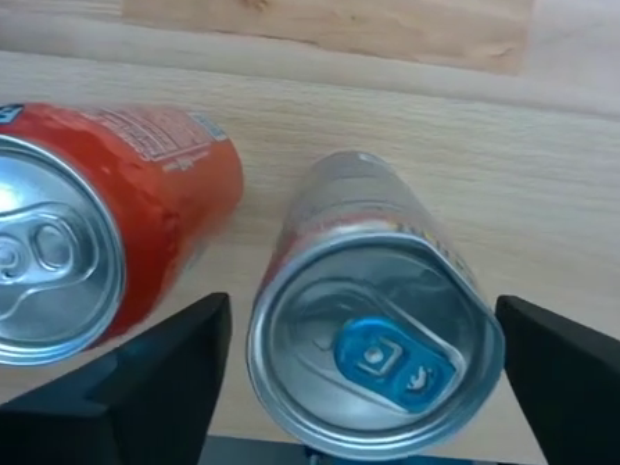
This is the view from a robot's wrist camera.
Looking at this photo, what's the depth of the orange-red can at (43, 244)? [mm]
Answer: 99
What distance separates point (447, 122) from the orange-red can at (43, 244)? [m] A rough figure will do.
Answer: 0.17
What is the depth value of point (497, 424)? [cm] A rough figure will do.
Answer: 25
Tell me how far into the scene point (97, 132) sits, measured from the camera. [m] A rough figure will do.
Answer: 0.11
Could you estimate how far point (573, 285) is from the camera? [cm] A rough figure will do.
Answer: 22
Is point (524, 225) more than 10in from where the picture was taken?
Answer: no
